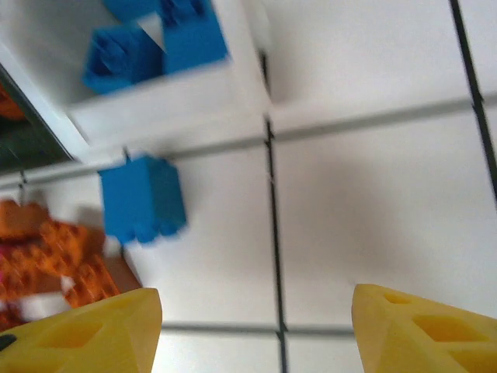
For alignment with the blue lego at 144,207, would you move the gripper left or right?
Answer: left
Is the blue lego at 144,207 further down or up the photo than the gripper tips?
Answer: up
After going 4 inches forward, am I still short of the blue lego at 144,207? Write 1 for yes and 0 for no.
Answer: 0
